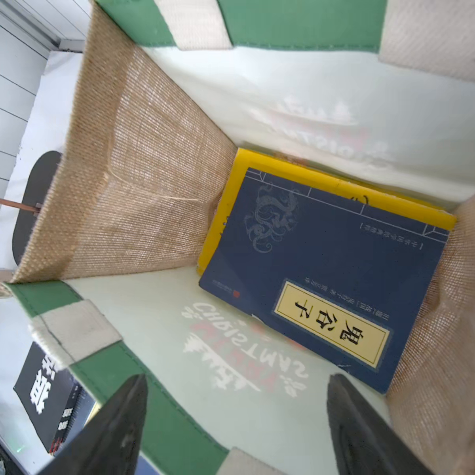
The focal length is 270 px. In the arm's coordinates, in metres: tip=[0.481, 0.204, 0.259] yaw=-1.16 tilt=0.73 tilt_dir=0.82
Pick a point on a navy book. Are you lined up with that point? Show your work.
Navy book: pixel (318, 267)
Going straight down, the gripper lands at: (297, 330)
Offset right in the picture ≈ 0.021 m
Offset up in the picture ≈ 0.054 m
Picture right, in the arm's axes = (cos(yaw), sin(yaw)) = (cos(-1.16), sin(-1.16)) = (0.399, -0.917)
Picture up, in the arm's axes = (-sin(yaw), cos(yaw)) = (0.917, 0.399)
Move = offset right × picture right + offset up × picture up = 0.021 × (0.399, -0.917) + 0.054 × (0.917, 0.399) = (0.058, 0.002) m
Goal = tip + move = (0.481, 0.204) + (0.058, 0.002) = (0.539, 0.206) m
Length of the move = √(0.058² + 0.002²) = 0.058 m
Lined up (within 0.02 m)? 0.058 ≥ 0.02, so no
